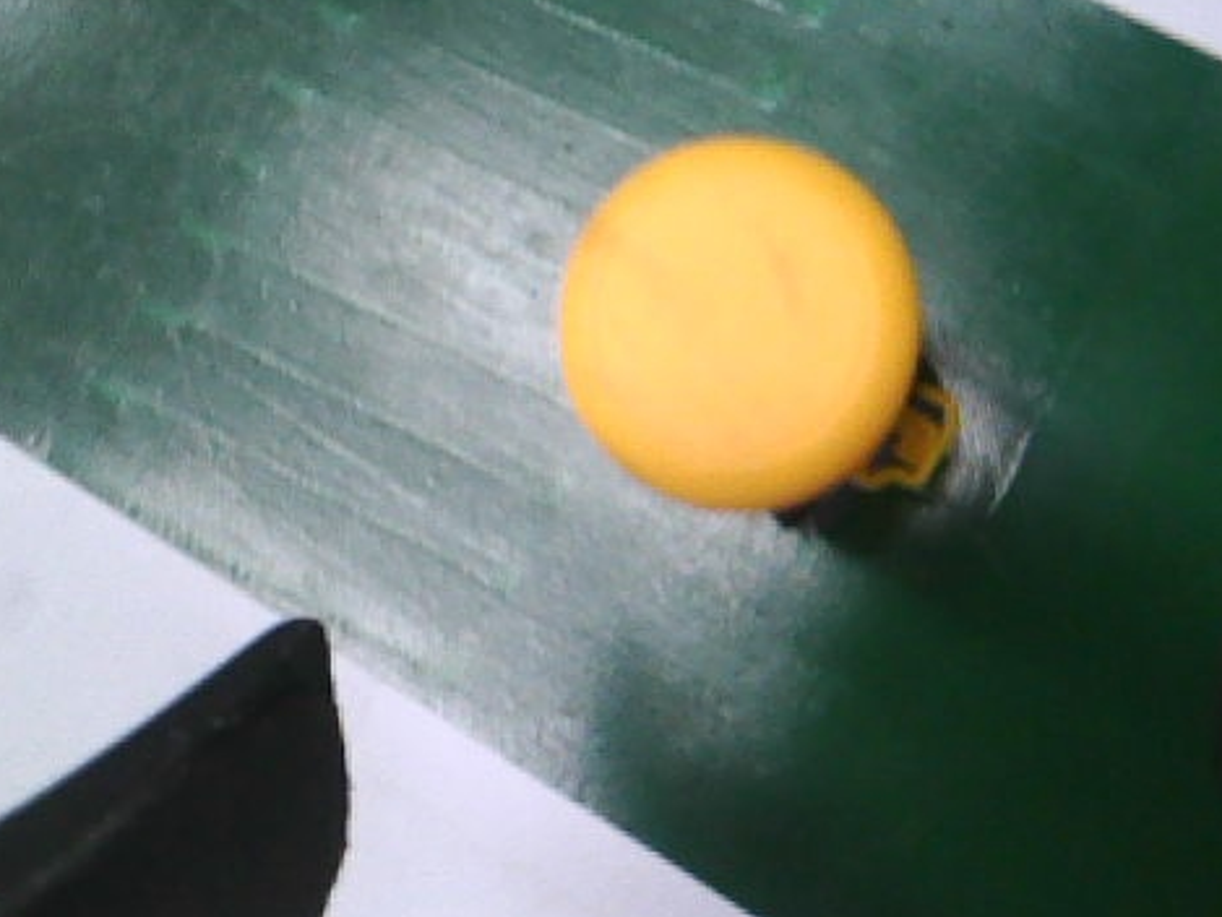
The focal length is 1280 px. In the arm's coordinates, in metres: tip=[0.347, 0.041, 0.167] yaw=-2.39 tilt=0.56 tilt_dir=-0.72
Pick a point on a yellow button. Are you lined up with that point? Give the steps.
Yellow button: pixel (738, 290)
Where the gripper would land: (833, 666)
Gap right in the picture ≈ -0.006 m
Gap up in the picture ≈ 0.041 m
Picture right, in the arm's axes = (cos(yaw), sin(yaw)) = (cos(-2.39), sin(-2.39)) = (-0.731, -0.683)
Picture up, in the arm's axes = (-sin(yaw), cos(yaw)) = (0.683, -0.731)
Move = gap right × picture right + gap up × picture up = -0.006 × (-0.731, -0.683) + 0.041 × (0.683, -0.731) = (0.032, -0.026) m
New position = tip + move = (0.347, 0.041) + (0.032, -0.026) = (0.379, 0.015) m
Distance to move = √(0.032² + (-0.026)²) = 0.041 m
Lined up (within 0.02 m)? 0.041 ≥ 0.02, so no
